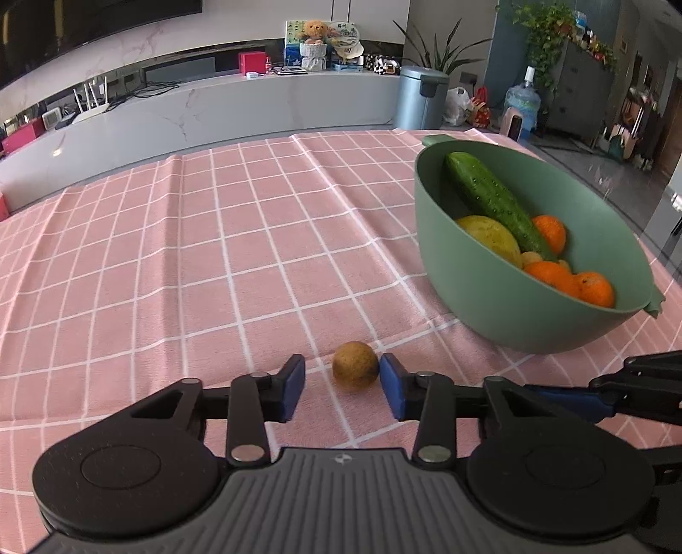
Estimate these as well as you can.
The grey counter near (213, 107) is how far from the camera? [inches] 48.5 in
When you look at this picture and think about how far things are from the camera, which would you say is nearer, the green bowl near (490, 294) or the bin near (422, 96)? The green bowl
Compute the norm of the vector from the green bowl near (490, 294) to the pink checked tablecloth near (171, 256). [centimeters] 22.9 cm
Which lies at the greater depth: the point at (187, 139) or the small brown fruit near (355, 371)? The point at (187, 139)
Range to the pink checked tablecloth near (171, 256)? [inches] 9.0 in
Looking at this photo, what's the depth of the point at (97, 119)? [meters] 0.985 m
